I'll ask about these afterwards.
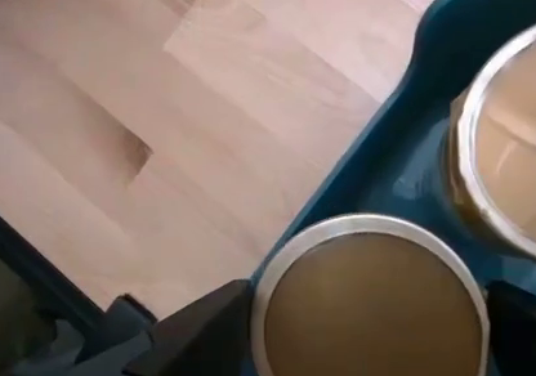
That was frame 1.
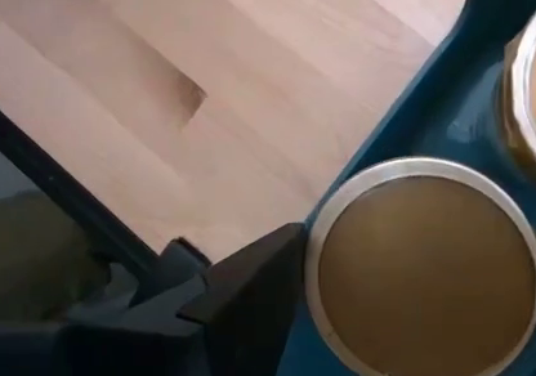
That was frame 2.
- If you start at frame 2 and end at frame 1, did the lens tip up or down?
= up
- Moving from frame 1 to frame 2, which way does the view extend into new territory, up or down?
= down
